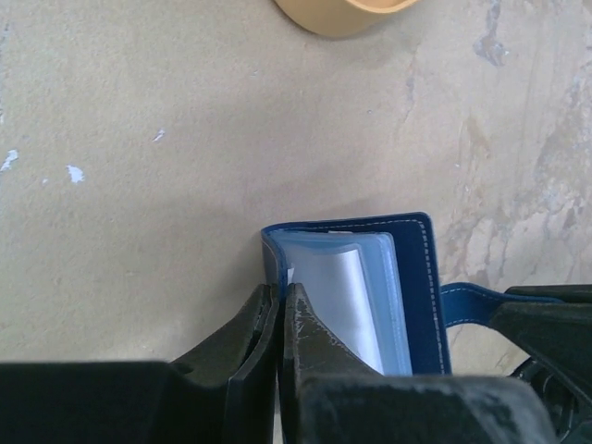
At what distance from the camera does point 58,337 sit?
6.31 inches

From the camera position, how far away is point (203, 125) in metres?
0.182

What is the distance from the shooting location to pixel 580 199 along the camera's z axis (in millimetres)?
344

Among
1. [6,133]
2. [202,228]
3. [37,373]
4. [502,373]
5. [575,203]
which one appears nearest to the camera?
[37,373]

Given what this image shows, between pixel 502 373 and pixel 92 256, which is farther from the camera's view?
pixel 502 373

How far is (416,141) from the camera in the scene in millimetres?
245

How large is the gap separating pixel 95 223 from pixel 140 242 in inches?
0.75

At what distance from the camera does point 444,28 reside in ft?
0.821

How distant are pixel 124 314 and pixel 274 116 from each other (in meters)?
0.115

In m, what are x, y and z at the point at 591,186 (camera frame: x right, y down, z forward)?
(0.268, -0.032, 0.352)

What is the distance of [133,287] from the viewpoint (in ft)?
0.566

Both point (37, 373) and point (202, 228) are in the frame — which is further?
point (202, 228)

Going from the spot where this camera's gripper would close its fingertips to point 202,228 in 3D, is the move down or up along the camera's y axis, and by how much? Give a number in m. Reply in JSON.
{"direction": "up", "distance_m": 0.023}

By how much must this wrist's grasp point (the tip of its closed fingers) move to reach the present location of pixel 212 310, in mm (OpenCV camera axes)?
(-35, 16, 42)

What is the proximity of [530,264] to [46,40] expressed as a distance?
1.126 feet

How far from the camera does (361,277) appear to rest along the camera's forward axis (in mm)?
163

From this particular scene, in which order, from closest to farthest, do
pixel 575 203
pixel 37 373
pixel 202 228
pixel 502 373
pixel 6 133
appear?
pixel 37 373
pixel 6 133
pixel 202 228
pixel 502 373
pixel 575 203

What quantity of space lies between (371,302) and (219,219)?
8.0 centimetres

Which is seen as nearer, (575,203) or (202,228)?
(202,228)

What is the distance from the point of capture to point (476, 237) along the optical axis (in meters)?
0.280

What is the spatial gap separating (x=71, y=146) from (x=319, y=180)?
116 millimetres

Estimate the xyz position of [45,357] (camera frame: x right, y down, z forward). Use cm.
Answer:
(-10.0, 5.4, 15.9)

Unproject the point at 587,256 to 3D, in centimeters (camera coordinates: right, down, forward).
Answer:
(27.0, 3.2, 35.9)

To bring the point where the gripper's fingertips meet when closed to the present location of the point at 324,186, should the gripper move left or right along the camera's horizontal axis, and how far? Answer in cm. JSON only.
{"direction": "right", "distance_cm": 2.0}

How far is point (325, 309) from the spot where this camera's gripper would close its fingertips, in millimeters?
24

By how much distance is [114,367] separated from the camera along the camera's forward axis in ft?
0.107

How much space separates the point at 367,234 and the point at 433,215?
0.104 meters
